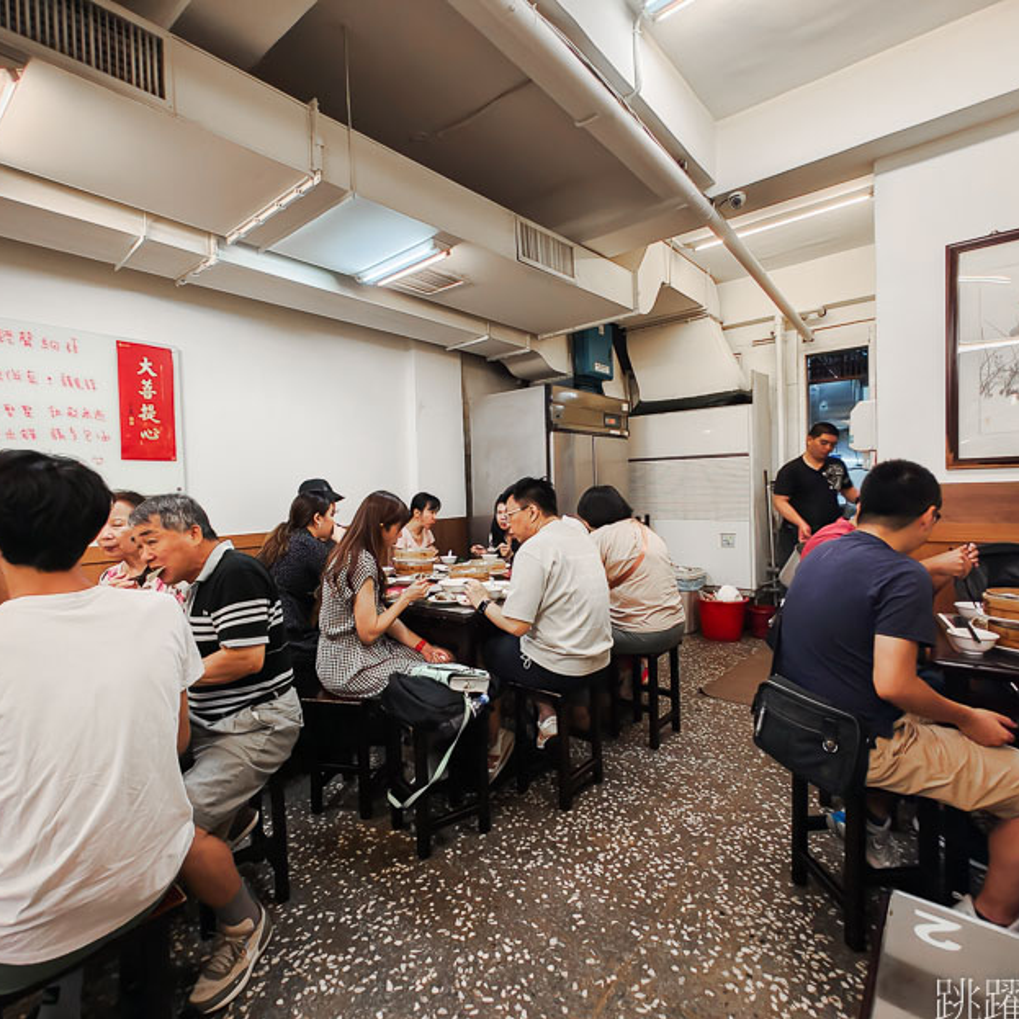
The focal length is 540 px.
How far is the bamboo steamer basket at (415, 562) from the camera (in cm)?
347.5
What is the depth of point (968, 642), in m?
1.667
